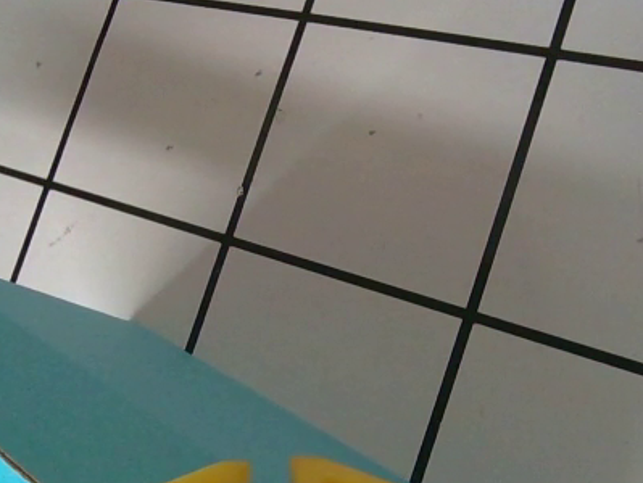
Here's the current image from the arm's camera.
Of the point at (179, 124) and the point at (424, 280), the camera is closer to the point at (424, 280).
Of the two, the point at (8, 142) and the point at (510, 239), the farther is the point at (8, 142).
From the viewpoint of this photo, the point at (410, 359) is 23.3 cm away.
In camera coordinates, the point at (12, 94) has a depth of 31.0 cm.
Relative to the camera, the point at (82, 152) sits at a depth of 29.0 cm.
